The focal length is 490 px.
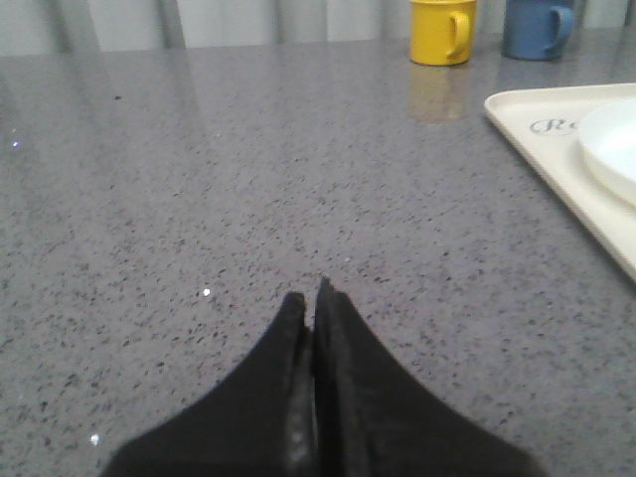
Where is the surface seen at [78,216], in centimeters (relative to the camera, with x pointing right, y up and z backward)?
(-14.7, 0.0, -30.0)

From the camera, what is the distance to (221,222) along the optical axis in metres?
0.285

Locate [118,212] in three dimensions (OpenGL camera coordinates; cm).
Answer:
(-12.3, 0.3, -30.1)

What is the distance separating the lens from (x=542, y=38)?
1.731ft

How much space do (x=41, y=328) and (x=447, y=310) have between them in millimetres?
178

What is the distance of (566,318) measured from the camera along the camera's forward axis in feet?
0.672

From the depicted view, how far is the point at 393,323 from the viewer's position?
0.680 ft

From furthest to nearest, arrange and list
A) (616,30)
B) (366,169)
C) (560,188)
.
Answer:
1. (616,30)
2. (366,169)
3. (560,188)

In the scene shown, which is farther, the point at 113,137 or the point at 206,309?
the point at 113,137

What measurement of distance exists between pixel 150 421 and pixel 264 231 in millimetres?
124

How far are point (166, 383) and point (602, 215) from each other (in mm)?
237

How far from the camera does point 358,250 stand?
0.254 metres

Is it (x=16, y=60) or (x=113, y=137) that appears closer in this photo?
(x=113, y=137)

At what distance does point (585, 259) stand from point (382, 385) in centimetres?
20.1

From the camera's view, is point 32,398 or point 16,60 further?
point 16,60

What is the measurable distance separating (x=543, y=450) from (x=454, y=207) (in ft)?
0.502

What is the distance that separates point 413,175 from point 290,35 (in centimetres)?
44.0

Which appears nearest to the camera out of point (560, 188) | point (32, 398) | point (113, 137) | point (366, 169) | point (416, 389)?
point (416, 389)

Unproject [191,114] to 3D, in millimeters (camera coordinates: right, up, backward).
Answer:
(-117, 93, -447)

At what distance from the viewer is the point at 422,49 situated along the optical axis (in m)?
0.546

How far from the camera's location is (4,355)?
203 millimetres

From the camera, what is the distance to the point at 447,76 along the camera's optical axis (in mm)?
512

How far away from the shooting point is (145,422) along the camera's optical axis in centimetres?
17.2
